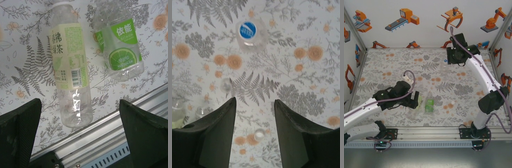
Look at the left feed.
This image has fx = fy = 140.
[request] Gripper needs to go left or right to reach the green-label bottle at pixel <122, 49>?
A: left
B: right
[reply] B: right
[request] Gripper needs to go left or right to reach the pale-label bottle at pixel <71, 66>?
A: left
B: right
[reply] A: left
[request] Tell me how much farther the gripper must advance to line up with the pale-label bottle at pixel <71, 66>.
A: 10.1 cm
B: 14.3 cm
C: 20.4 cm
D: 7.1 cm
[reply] D: 7.1 cm
